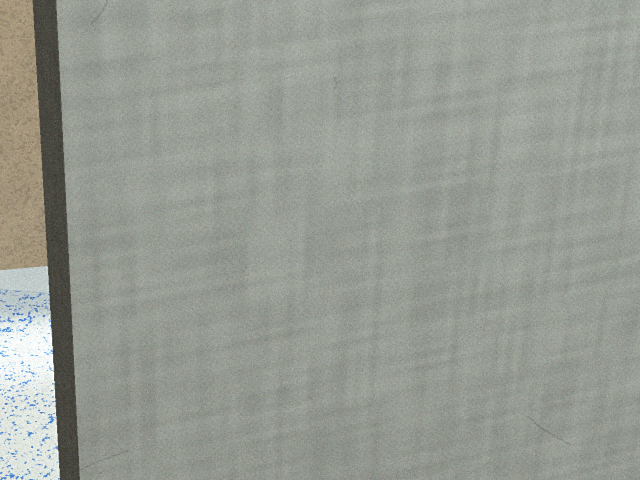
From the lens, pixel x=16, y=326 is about seventy-seven centimetres away.
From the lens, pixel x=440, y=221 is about thirty-eight centimetres away.
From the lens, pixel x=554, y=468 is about forty-four centimetres away.
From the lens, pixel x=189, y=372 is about thirty-eight centimetres away.
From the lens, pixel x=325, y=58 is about thirty-five centimetres away.
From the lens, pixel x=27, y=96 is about seventy-six centimetres away.
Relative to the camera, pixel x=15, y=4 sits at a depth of seventy-four centimetres.
